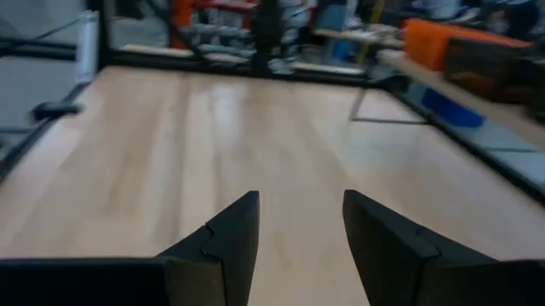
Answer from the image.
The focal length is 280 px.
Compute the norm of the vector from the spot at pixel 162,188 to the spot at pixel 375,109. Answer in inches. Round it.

20

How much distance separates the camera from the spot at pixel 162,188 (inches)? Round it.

13

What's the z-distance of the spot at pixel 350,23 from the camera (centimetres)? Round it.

240

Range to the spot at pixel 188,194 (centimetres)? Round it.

32

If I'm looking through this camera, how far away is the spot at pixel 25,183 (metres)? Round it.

0.29

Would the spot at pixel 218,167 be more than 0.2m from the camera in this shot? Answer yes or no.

Yes

